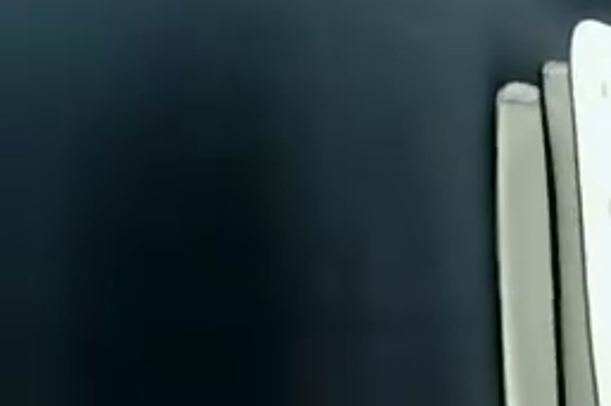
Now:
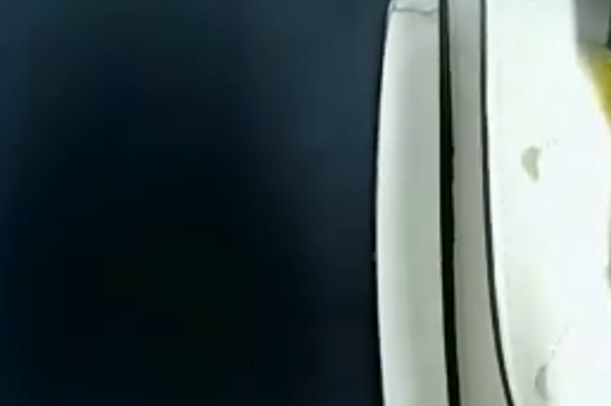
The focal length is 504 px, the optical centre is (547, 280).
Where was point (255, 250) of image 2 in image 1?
[332, 273]
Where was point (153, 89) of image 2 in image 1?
[252, 147]
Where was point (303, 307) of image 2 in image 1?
[366, 318]
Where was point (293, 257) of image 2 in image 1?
[360, 280]
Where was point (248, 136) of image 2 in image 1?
[327, 188]
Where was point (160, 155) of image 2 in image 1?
[259, 198]
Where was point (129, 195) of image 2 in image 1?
[234, 225]
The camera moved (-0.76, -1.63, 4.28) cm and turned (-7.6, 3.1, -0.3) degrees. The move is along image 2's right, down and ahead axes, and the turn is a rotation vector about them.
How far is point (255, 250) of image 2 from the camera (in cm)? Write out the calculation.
In image 1: (332, 273)
Lens distortion: too large to triangulate
Depth by eye: about 11.4 cm
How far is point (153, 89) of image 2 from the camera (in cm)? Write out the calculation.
In image 1: (252, 147)
Lens distortion: too large to triangulate
Depth by eye: about 9.5 cm
